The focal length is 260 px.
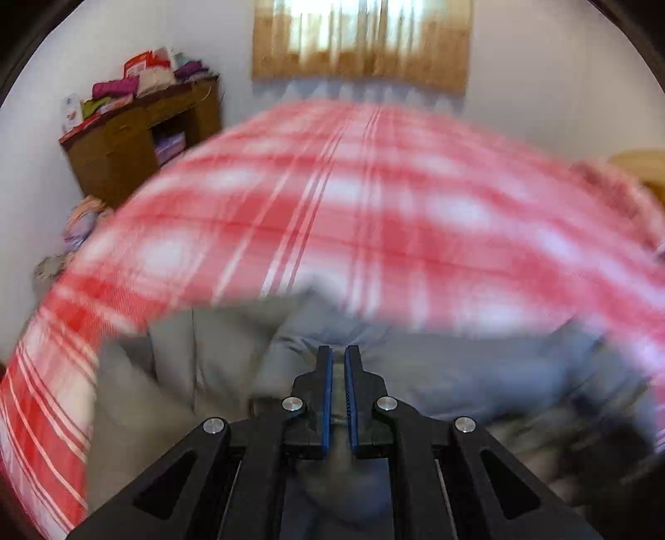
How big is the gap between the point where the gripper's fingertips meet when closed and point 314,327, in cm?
2.5

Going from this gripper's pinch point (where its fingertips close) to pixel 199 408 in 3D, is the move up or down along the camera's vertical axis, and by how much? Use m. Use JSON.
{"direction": "down", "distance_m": 0.032}

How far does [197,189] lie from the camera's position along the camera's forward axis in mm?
314

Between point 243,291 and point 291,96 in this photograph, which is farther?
point 291,96

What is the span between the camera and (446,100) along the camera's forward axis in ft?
4.327

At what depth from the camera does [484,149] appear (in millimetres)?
537

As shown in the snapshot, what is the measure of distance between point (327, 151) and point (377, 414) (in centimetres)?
43.4

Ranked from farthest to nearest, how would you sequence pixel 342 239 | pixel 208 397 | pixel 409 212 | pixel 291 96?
pixel 291 96
pixel 409 212
pixel 342 239
pixel 208 397

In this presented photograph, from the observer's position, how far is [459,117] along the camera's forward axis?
1.383 metres

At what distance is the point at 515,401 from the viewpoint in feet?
0.363

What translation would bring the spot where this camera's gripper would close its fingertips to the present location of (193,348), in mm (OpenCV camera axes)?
(-83, 2, 0)

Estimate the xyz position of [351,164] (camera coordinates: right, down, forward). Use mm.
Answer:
(25, -189, 367)

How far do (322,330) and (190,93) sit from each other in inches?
76.71

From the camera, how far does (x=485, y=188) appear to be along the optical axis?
35.0 cm

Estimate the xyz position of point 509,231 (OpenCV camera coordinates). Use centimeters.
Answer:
(22.6, -6.9, 27.0)

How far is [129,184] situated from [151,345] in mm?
1484

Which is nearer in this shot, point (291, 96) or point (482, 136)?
point (482, 136)

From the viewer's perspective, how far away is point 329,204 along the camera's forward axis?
0.282 m

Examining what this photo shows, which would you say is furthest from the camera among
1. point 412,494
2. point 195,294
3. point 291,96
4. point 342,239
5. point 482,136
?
point 291,96

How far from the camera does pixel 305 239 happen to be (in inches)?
9.36

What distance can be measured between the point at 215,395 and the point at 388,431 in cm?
9.8

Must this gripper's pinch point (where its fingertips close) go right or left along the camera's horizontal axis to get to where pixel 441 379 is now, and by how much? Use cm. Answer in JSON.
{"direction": "right", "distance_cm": 5.6}

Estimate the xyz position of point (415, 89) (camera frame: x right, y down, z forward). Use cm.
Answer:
(55.8, -135.5, 131.6)

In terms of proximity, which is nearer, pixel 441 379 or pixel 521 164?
pixel 441 379

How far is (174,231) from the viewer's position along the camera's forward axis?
246 millimetres

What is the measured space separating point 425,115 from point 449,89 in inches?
35.29

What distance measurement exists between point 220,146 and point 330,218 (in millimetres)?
388
